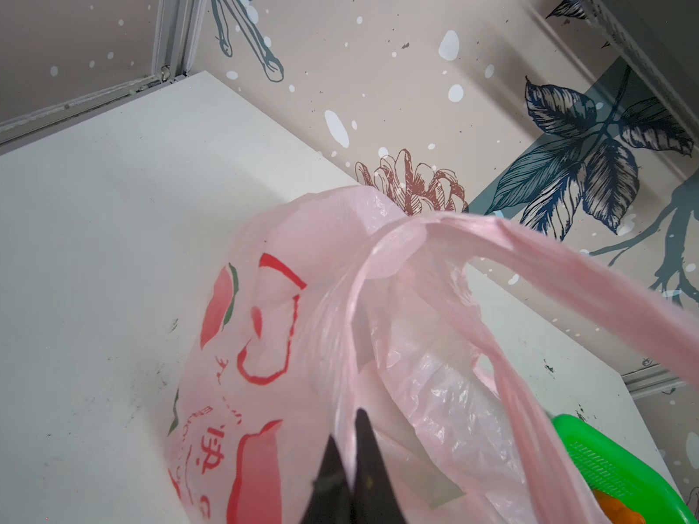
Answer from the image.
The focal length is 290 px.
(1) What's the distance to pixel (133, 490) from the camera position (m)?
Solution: 0.184
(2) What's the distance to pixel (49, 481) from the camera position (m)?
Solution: 0.168
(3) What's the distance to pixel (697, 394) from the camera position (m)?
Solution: 0.670
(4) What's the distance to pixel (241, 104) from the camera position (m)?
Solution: 0.476
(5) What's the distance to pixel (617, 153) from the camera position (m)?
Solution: 0.474
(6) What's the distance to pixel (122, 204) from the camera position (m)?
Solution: 0.279
